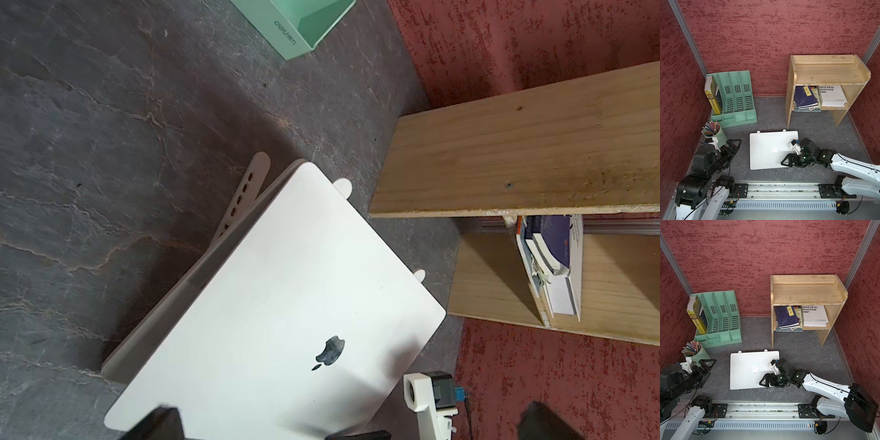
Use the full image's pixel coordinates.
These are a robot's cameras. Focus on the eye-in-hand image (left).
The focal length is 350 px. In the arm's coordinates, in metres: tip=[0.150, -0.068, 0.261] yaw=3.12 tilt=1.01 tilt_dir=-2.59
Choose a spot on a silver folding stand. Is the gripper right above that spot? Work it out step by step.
Silver folding stand: pixel (243, 194)
Spot straight below the gripper: (58, 302)
Error right in the picture ≈ 0.153 m
Error up in the picture ≈ 0.081 m
Picture right, in the arm's axes = (cos(yaw), sin(yaw)) = (cos(3.12), sin(3.12)) = (-1.000, 0.022)
Picture up, in the arm's axes = (-sin(yaw), cos(yaw)) = (-0.022, -1.000)
Move = error right × picture right + error up × picture up = 0.153 × (-1.000, 0.022) + 0.081 × (-0.022, -1.000) = (-0.155, -0.078) m
Goal = tip + move = (0.150, -0.068) + (-0.155, -0.078) = (-0.005, -0.146) m
Length of the move = √((-0.155)² + (-0.078)²) = 0.174 m
Lined up (within 0.02 m)? 0.174 ≥ 0.02, so no
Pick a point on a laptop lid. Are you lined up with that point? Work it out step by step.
Laptop lid: pixel (264, 335)
Spot straight below the gripper: (58, 302)
Error right in the picture ≈ 0.114 m
Error up in the picture ≈ -0.034 m
Picture right, in the arm's axes = (cos(yaw), sin(yaw)) = (cos(3.12), sin(3.12)) = (-1.000, 0.022)
Picture up, in the arm's axes = (-sin(yaw), cos(yaw)) = (-0.022, -1.000)
Move = error right × picture right + error up × picture up = 0.114 × (-1.000, 0.022) + (-0.034) × (-0.022, -1.000) = (-0.113, 0.037) m
Goal = tip + move = (0.150, -0.068) + (-0.113, 0.037) = (0.037, -0.031) m
Length of the move = √((-0.113)² + 0.037²) = 0.119 m
Lined up (within 0.02 m)? 0.119 ≥ 0.02, so no
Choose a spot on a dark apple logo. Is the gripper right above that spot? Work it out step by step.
Dark apple logo: pixel (329, 351)
Spot straight below the gripper: (58, 302)
Error right in the picture ≈ 0.190 m
Error up in the picture ≈ -0.066 m
Picture right, in the arm's axes = (cos(yaw), sin(yaw)) = (cos(3.12), sin(3.12)) = (-1.000, 0.022)
Picture up, in the arm's axes = (-sin(yaw), cos(yaw)) = (-0.022, -1.000)
Move = error right × picture right + error up × picture up = 0.190 × (-1.000, 0.022) + (-0.066) × (-0.022, -1.000) = (-0.189, 0.070) m
Goal = tip + move = (0.150, -0.068) + (-0.189, 0.070) = (-0.039, 0.002) m
Length of the move = √((-0.189)² + 0.070²) = 0.202 m
Lined up (within 0.02 m)? 0.202 ≥ 0.02, so no
